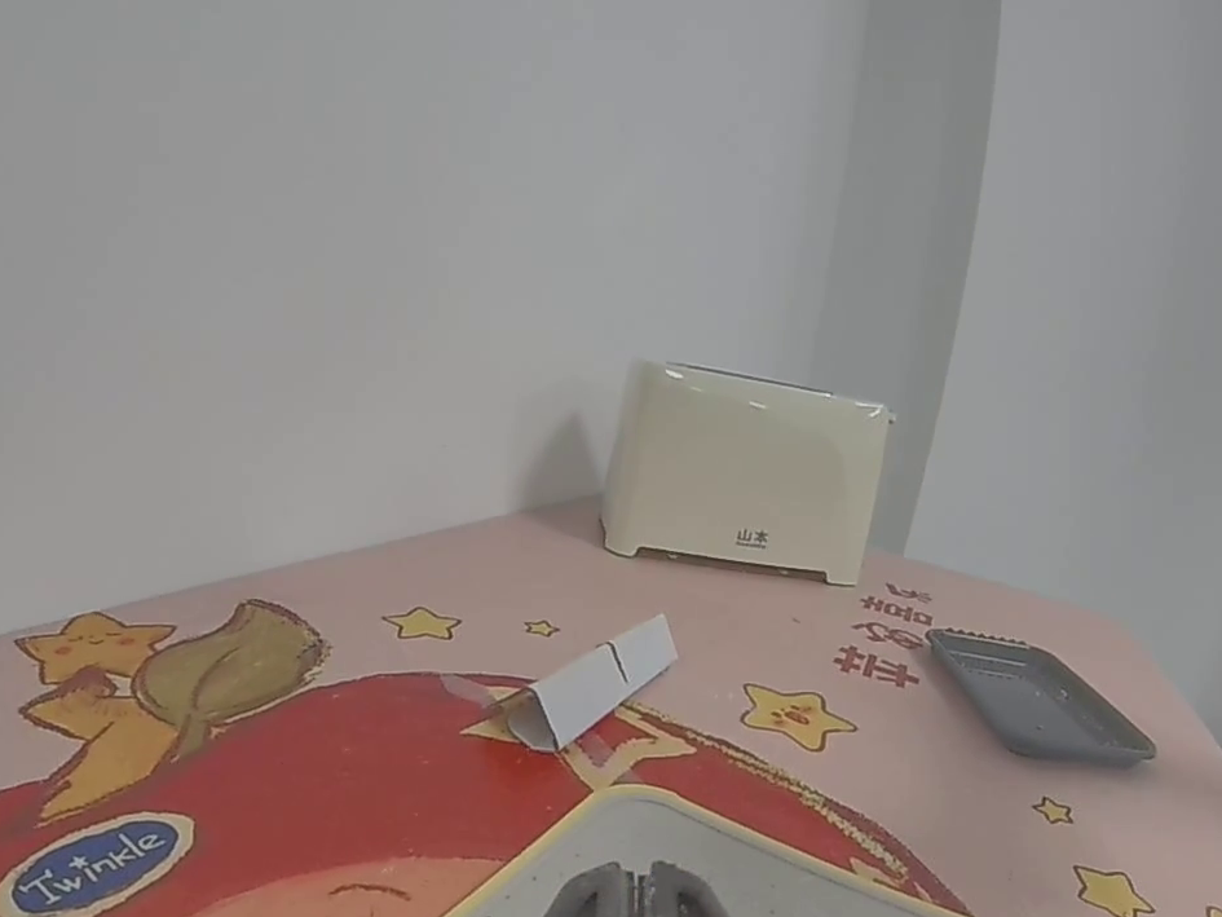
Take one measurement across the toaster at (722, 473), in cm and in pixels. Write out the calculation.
Actual span ≈ 23.1 cm
Endpoints: (613, 451), (875, 504)
Span in pixels = sqrt((875 - 613)^2 + (504 - 451)^2) = 267 px
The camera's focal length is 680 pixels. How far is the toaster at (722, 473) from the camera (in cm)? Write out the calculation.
Depth = focal length * actual span / span in pixels = 680 * 23.1 / 267 = 58.8 cm
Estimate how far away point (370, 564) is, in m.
0.439
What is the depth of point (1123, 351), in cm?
108.5
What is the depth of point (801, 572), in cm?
58.1
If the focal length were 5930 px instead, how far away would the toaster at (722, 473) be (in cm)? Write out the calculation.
Depth = focal length * actual span / span in pixels = 5930 * 23.1 / 267 = 513.0 cm
